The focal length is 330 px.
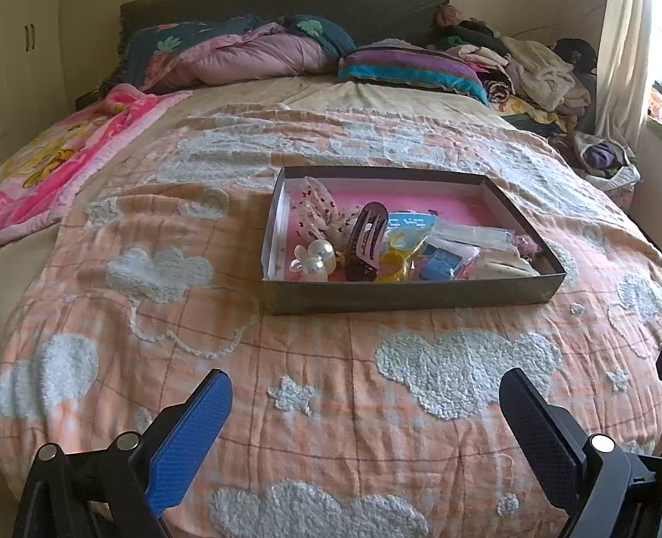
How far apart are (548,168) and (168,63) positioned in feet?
4.34

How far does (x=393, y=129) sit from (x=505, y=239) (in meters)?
0.47

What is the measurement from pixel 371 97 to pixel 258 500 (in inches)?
41.33

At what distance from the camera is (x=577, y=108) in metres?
1.31

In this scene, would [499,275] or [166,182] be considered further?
[166,182]

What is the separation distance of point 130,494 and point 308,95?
106.9 cm

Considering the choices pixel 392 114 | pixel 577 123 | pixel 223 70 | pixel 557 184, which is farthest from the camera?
pixel 577 123

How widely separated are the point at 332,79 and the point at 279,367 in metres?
1.26

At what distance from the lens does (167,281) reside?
0.31m

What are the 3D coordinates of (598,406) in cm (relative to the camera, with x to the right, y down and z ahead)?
(24.6, 12.7, 21.0)

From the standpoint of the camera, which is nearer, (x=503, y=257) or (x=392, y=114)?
(x=503, y=257)

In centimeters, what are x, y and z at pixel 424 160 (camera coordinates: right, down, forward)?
(16.6, -20.0, 56.0)

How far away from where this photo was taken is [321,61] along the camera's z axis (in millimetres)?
1181

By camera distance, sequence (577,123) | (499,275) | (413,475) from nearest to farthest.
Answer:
(413,475) → (499,275) → (577,123)

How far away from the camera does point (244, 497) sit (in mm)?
179

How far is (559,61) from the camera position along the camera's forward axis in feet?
4.30

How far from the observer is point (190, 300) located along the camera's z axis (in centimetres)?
28.8

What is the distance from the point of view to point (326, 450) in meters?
0.20

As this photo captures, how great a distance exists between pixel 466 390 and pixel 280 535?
181 mm

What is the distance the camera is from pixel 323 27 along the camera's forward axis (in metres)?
1.10

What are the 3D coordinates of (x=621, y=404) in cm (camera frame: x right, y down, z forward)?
(28.1, 13.1, 20.7)

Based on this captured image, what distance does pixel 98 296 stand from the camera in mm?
286

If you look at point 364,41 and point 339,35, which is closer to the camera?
point 339,35
